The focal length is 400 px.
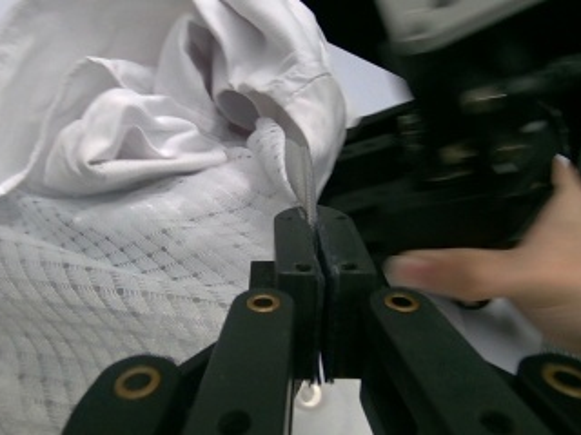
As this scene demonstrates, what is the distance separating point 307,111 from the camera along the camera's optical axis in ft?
0.45

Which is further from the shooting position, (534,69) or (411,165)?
(411,165)

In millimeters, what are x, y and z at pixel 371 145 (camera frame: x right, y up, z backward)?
(35, 31, -174)

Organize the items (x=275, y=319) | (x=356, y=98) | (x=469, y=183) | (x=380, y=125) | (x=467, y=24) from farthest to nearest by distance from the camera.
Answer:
1. (x=356, y=98)
2. (x=380, y=125)
3. (x=469, y=183)
4. (x=467, y=24)
5. (x=275, y=319)

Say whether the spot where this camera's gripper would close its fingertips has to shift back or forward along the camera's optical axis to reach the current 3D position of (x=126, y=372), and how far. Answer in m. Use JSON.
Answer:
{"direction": "back", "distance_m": 0.058}

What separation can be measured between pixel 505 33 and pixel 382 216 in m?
0.07

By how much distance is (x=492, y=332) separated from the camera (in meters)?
0.22

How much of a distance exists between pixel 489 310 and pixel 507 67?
0.16 m

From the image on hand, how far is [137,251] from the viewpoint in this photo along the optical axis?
0.535ft

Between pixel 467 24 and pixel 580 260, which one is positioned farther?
pixel 580 260

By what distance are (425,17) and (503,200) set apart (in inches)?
2.43

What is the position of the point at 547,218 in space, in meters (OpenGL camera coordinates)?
(0.093, 0.000, -0.147)

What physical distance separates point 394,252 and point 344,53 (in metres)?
0.33

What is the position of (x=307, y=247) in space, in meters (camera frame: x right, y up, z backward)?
(0.004, -0.007, -0.087)

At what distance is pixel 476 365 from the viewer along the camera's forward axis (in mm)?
55

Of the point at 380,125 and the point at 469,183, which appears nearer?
the point at 469,183

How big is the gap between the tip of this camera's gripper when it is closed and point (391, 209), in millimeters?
45

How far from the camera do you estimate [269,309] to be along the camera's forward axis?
2.69 inches

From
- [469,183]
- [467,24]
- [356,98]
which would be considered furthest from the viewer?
[356,98]

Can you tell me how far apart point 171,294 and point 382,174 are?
10.2 centimetres

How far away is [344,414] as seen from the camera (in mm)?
165

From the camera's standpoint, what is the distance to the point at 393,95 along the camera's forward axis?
390mm

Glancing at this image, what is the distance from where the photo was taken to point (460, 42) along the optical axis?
107 mm

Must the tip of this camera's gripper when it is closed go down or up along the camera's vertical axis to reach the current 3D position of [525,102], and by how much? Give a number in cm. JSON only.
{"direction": "up", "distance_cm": 3.8}

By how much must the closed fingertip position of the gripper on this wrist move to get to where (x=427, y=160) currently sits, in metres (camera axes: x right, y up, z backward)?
(0.043, 0.027, -0.023)

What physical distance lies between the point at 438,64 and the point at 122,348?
0.15m

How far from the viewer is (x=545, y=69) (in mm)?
105
